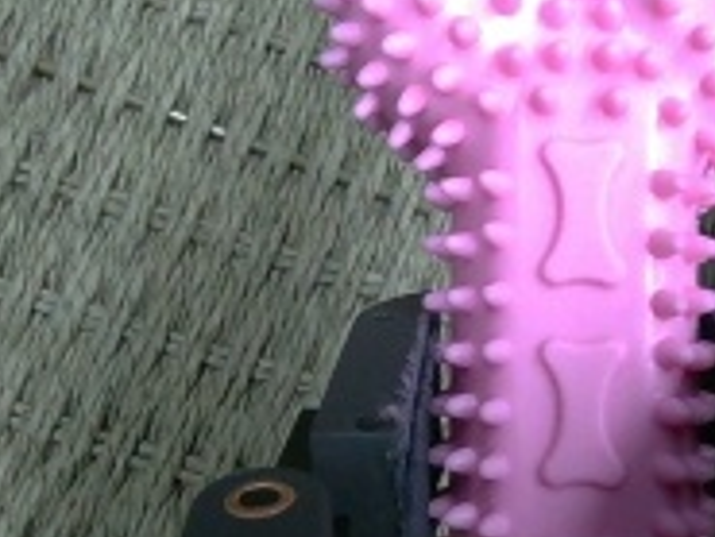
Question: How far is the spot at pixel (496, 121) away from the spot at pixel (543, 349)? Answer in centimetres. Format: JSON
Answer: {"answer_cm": 2.1}

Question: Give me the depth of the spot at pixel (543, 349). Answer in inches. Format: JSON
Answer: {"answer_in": 2.8}

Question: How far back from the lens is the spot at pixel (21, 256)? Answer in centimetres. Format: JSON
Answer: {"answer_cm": 20.5}

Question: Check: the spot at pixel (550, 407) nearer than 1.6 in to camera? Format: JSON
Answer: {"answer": false}

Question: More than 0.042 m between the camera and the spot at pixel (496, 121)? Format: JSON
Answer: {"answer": true}

